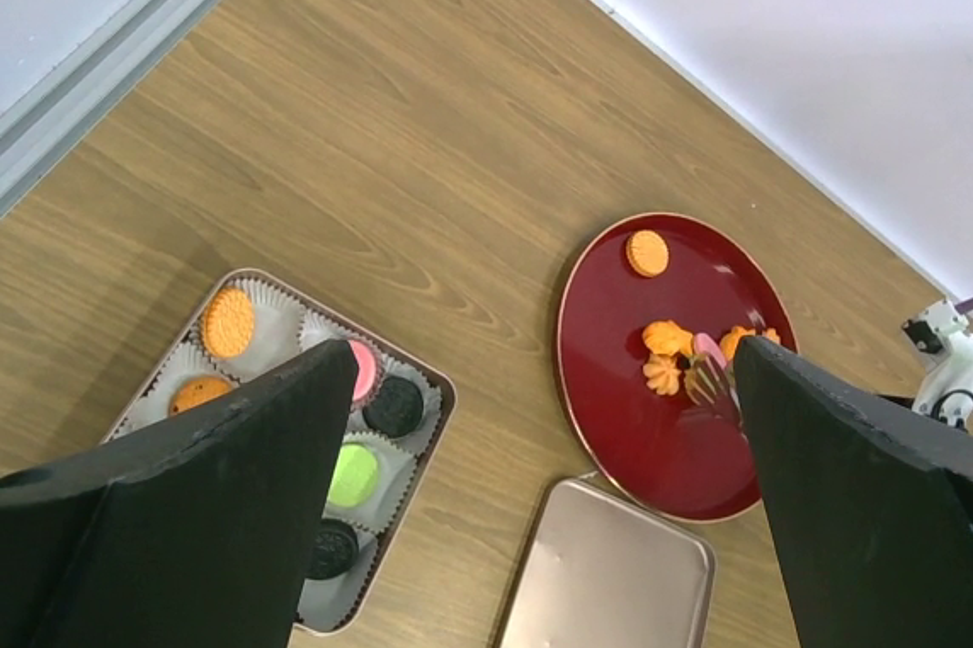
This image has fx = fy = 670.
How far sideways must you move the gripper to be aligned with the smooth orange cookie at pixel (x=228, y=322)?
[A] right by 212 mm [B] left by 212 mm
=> [B]
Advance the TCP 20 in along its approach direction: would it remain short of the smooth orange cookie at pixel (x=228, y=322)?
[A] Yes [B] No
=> [B]
